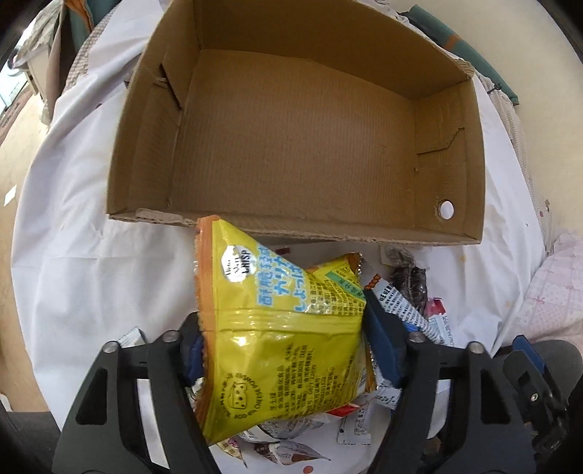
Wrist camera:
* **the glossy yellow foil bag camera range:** 6.9 cm
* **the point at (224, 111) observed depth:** 17.7 cm
